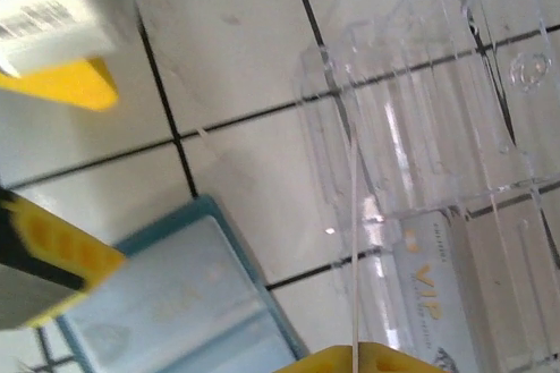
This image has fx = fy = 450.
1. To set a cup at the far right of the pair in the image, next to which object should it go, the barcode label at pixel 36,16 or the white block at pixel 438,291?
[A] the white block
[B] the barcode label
[A] the white block
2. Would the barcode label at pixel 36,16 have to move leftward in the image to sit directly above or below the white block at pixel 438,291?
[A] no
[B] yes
[A] no
